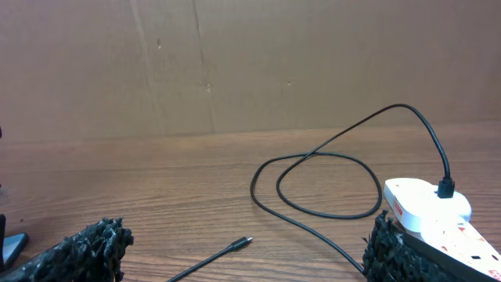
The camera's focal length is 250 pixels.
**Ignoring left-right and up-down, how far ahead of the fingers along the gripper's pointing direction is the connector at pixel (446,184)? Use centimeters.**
About 16.4 cm.

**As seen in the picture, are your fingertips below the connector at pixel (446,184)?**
Yes.

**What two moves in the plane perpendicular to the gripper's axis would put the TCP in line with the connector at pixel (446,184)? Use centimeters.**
21.9 cm to the right, 9.0 cm down.

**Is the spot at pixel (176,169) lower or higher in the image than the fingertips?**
Higher.

